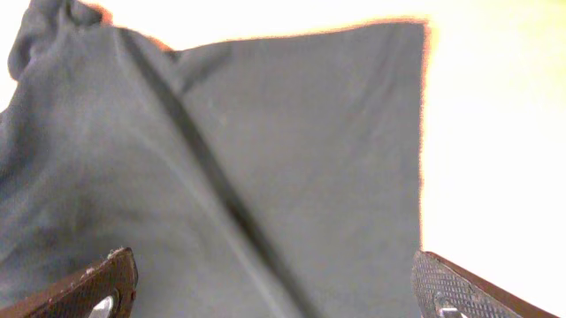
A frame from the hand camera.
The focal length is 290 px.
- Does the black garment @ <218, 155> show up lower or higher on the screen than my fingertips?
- Higher.
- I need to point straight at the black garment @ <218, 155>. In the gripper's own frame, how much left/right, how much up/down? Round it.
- Left 6 centimetres, then down 4 centimetres.
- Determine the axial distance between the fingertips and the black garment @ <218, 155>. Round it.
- 18 centimetres.
